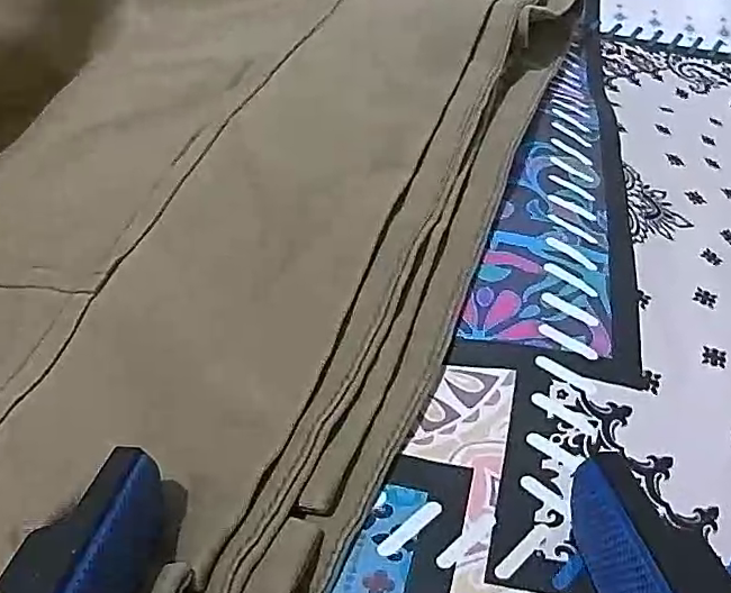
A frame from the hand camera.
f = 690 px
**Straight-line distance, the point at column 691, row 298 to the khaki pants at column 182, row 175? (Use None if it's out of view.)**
132mm

